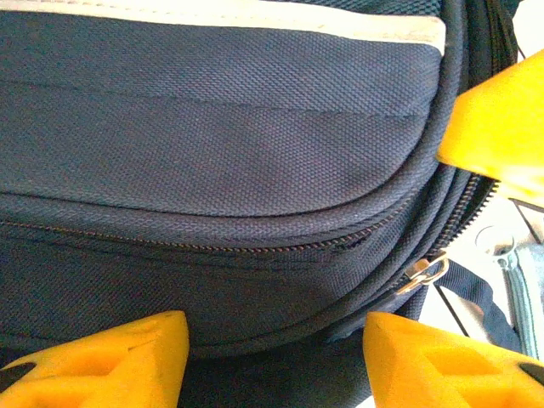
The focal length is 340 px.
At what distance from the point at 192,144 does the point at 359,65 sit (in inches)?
1.81

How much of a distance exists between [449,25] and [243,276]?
0.286 feet

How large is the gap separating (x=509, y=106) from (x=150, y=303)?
0.11 meters

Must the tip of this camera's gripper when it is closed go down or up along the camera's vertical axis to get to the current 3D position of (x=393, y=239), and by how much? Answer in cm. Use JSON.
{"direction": "up", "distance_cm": 2.5}

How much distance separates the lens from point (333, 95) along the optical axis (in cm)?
8.3

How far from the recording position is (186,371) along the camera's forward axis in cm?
10.0

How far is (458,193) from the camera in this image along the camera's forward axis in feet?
0.33

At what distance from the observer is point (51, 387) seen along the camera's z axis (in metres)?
0.06

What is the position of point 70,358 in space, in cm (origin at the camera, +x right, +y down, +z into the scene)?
(-4.0, 3.0, 6.6)

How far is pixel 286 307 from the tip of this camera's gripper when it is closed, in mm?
7

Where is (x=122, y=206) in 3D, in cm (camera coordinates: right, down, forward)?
(-3.5, 0.0, 7.9)

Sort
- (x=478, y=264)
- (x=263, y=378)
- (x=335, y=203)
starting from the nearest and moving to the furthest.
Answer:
1. (x=335, y=203)
2. (x=263, y=378)
3. (x=478, y=264)

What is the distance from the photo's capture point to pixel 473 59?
0.344 feet

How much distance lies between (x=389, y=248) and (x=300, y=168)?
1.47 inches

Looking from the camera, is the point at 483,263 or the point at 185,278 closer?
the point at 185,278

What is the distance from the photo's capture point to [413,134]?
84 mm

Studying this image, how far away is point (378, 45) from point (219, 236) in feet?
0.20

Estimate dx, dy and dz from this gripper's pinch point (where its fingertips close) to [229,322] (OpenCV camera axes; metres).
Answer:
(-0.013, -0.001, 0.001)

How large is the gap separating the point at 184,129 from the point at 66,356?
5.5 cm

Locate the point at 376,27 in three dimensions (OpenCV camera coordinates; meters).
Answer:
(0.027, -0.046, 0.086)

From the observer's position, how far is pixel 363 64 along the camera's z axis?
8.4cm

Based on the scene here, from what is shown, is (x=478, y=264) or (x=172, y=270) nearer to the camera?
(x=172, y=270)

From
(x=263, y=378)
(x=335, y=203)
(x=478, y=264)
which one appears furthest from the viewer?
(x=478, y=264)

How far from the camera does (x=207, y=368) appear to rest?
101 mm

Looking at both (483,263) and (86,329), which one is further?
(483,263)

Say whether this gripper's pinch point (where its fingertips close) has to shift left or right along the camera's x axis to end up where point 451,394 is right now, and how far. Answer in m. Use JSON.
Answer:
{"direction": "right", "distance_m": 0.029}

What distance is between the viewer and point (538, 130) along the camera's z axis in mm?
80
